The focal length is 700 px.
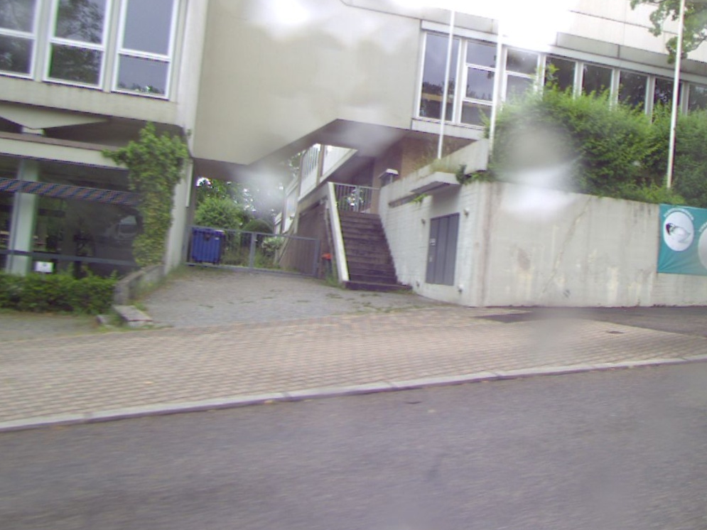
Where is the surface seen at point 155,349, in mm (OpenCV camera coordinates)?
(-2205, 914, 8160)

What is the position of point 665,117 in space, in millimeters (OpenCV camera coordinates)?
(7173, -3256, 15415)

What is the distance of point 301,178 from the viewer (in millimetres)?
50155

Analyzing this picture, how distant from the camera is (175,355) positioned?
7.85 m

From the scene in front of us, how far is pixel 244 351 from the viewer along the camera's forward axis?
807cm

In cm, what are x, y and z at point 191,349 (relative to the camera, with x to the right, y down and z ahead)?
(-183, 92, 819)

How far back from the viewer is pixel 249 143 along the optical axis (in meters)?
22.6

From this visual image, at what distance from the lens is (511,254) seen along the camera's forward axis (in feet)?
46.0

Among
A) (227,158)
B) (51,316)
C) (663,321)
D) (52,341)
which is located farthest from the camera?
(227,158)

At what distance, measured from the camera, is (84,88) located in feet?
55.6

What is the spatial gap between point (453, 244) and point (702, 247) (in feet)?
18.4

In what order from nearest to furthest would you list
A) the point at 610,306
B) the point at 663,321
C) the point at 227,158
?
the point at 663,321 → the point at 610,306 → the point at 227,158

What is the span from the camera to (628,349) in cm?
865

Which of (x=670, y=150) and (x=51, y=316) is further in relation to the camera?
(x=670, y=150)

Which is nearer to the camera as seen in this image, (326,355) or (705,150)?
(326,355)

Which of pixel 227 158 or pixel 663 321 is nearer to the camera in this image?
pixel 663 321

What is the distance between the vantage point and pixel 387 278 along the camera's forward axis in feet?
63.9

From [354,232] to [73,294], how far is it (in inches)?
325

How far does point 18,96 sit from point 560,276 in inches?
508

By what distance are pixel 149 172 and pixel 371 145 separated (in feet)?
43.9

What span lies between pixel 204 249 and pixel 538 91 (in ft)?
46.4

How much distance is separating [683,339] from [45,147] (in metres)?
14.1

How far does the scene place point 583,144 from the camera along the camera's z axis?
1429cm
